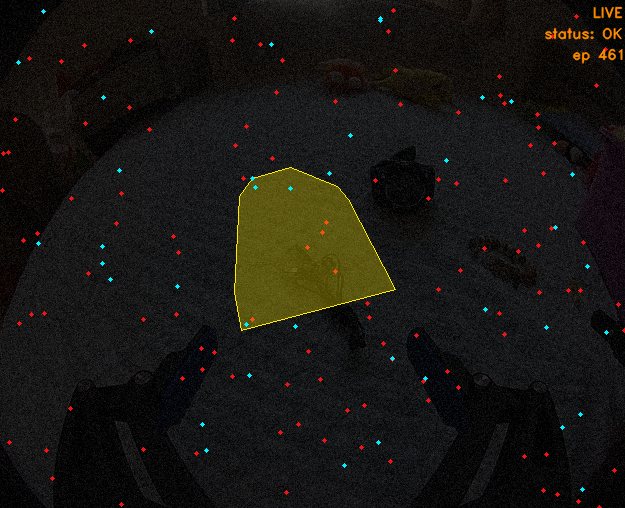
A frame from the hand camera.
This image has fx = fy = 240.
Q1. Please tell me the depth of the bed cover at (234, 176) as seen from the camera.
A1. Approximately 0.267 m

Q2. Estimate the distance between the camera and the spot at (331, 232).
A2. Approximately 0.203 m

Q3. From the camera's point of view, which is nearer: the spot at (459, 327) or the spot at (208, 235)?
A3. The spot at (459, 327)

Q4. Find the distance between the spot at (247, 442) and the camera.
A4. Approximately 0.106 m

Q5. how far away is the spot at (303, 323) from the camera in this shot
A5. Approximately 0.154 m

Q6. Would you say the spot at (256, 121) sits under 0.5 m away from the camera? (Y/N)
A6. Y

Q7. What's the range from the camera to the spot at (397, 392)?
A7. Approximately 0.122 m

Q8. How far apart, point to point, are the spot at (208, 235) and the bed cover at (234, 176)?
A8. Approximately 0.099 m

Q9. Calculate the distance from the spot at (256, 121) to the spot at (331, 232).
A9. Approximately 0.330 m

